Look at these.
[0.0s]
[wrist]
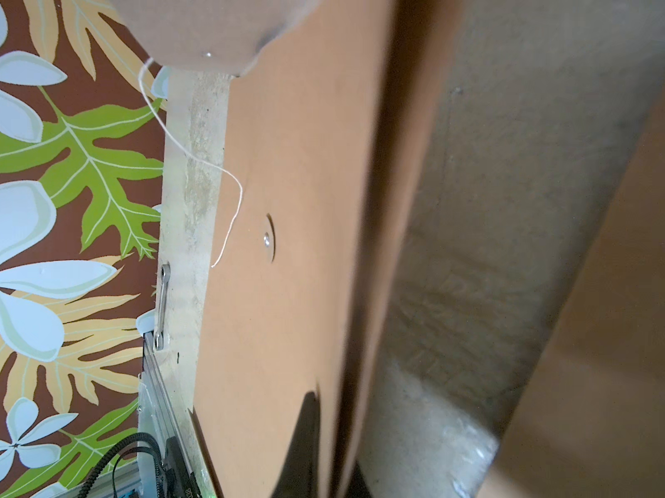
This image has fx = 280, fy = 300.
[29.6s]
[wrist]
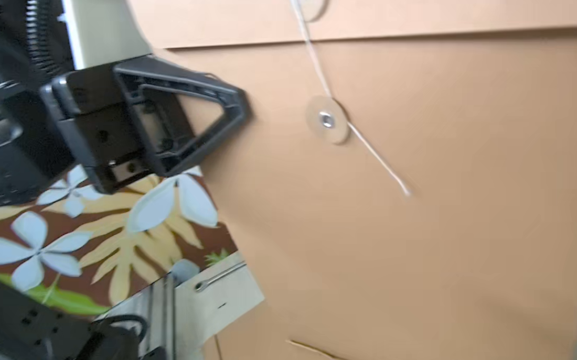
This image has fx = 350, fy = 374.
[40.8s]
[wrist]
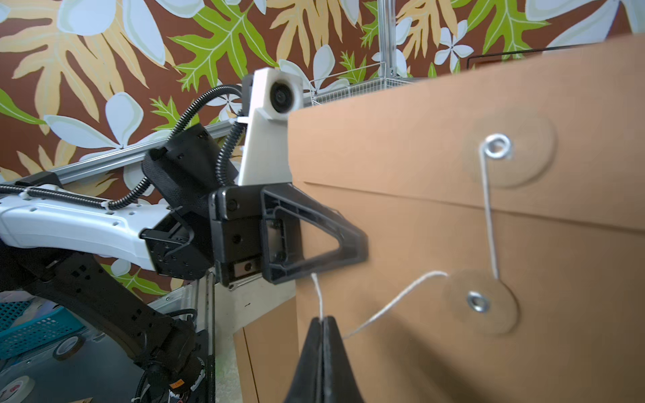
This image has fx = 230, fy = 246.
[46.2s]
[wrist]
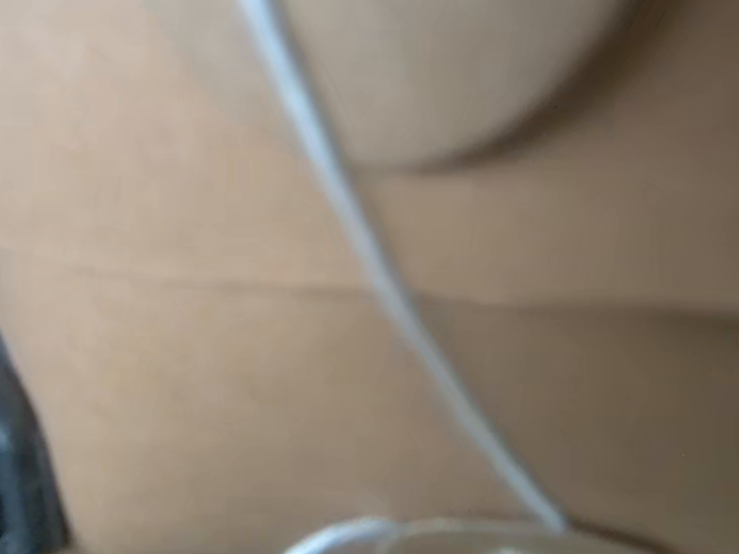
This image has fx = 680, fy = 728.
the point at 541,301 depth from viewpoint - 55 millimeters.
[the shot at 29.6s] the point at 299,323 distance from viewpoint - 307 millimeters.
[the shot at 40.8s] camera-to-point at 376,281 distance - 119 millimeters.
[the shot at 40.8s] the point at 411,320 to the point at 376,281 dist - 22 millimeters.
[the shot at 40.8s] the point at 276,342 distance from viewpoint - 519 millimeters.
